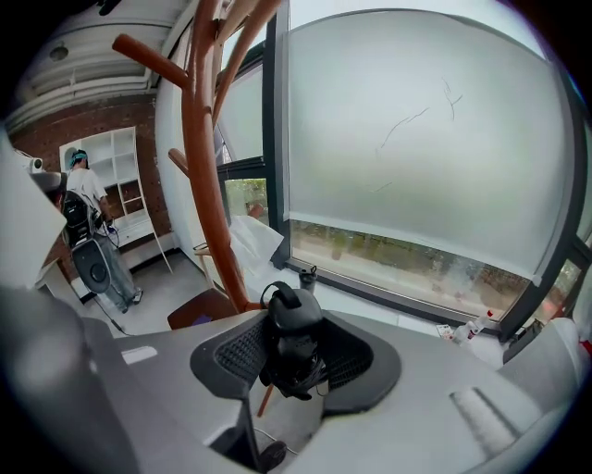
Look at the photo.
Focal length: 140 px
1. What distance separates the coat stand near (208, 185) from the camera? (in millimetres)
approx. 130 mm
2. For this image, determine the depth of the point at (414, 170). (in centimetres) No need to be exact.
approx. 45 cm
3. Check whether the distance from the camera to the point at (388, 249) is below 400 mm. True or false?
false
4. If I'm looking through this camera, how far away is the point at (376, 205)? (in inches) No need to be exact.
approx. 24 in
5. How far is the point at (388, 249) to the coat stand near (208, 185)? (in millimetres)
approx. 820 mm
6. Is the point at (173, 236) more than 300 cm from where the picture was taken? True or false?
false
